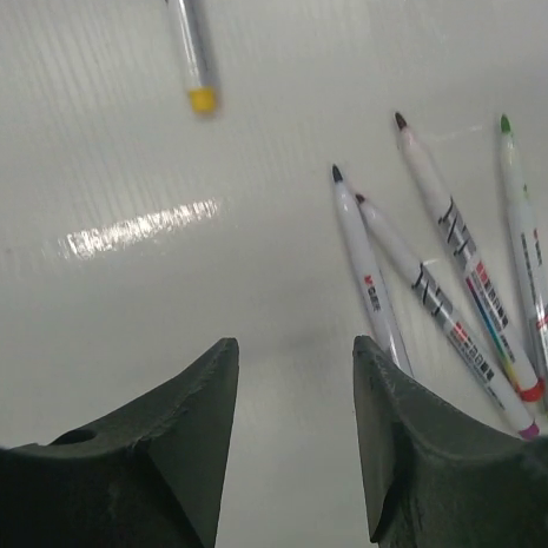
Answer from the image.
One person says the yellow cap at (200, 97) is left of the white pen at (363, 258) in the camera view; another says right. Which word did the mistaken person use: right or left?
Right.
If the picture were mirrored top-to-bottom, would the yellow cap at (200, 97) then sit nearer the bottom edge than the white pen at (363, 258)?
Yes.
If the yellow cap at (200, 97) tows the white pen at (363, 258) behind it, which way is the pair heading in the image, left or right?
Left.
